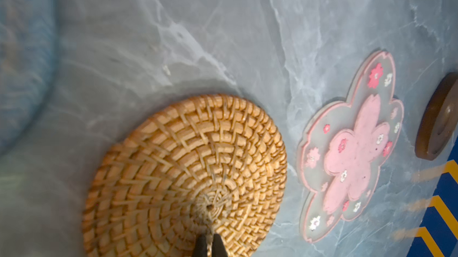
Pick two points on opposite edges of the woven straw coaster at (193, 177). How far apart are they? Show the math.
True size ~ 10.3 cm
Opposite edges: (85, 249), (284, 145)
Apparent size = sqrt((284 - 85)**2 + (249 - 145)**2) = 225 px
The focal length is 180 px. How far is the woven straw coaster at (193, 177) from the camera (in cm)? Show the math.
Distance = focal length * true size / apparent size = 180 * 10.3 / 225 = 8.2 cm
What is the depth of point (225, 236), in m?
0.102
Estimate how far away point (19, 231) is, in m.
0.061
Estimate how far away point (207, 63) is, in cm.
7.8
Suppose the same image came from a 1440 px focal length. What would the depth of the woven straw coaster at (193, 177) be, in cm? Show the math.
Distance = focal length * true size / apparent size = 1440 * 10.3 / 225 = 65.9 cm
